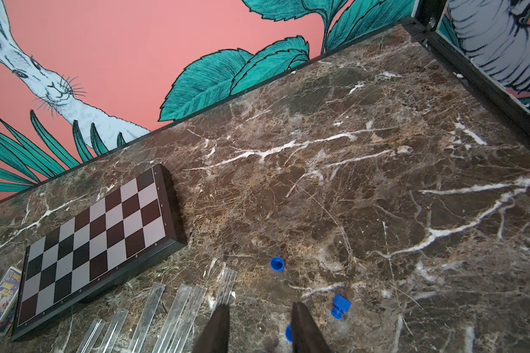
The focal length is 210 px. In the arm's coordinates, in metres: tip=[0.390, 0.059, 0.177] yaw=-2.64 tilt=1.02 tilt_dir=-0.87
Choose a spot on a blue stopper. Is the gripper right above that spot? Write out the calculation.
Blue stopper: at (341, 305)
Spot straight below the gripper: (303, 320)
Offset right in the picture ≈ 0.040 m
Offset up in the picture ≈ 0.013 m
Picture right, in the arm's axes = (cos(yaw), sin(yaw)) = (cos(-2.64), sin(-2.64)) = (-0.877, -0.481)
Picture up, in the arm's axes = (-sin(yaw), cos(yaw)) = (0.481, -0.877)
Move = offset right × picture right + offset up × picture up = 0.040 × (-0.877, -0.481) + 0.013 × (0.481, -0.877) = (-0.029, -0.031) m
Target = tip + move = (0.390, 0.059) + (-0.029, -0.031) = (0.361, 0.028) m
Length of the move = √((-0.029)² + (-0.031)²) = 0.042 m
Lined up (within 0.02 m)? 0.042 ≥ 0.02, so no
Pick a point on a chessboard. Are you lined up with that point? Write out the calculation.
Chessboard: at (125, 233)
Spot straight below the gripper: (303, 320)
Offset right in the picture ≈ -0.249 m
Offset up in the picture ≈ 0.105 m
Picture right, in the arm's axes = (cos(yaw), sin(yaw)) = (cos(-2.64), sin(-2.64)) = (-0.877, -0.481)
Picture up, in the arm's axes = (-sin(yaw), cos(yaw)) = (0.481, -0.877)
Move = offset right × picture right + offset up × picture up = -0.249 × (-0.877, -0.481) + 0.105 × (0.481, -0.877) = (0.269, 0.028) m
Target = tip + move = (0.390, 0.059) + (0.269, 0.028) = (0.659, 0.087) m
Length of the move = √(0.269² + 0.028²) = 0.270 m
Lined up (within 0.02 m)? 0.270 ≥ 0.02, so no
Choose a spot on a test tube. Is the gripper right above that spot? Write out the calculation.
Test tube: at (96, 327)
Spot straight below the gripper: (303, 320)
Offset right in the picture ≈ -0.293 m
Offset up in the picture ≈ -0.009 m
Picture right, in the arm's axes = (cos(yaw), sin(yaw)) = (cos(-2.64), sin(-2.64)) = (-0.877, -0.481)
Picture up, in the arm's axes = (-sin(yaw), cos(yaw)) = (0.481, -0.877)
Move = offset right × picture right + offset up × picture up = -0.293 × (-0.877, -0.481) + (-0.009) × (0.481, -0.877) = (0.253, 0.149) m
Target = tip + move = (0.390, 0.059) + (0.253, 0.149) = (0.643, 0.208) m
Length of the move = √(0.253² + 0.149²) = 0.294 m
Lined up (within 0.02 m)? 0.294 ≥ 0.02, so no
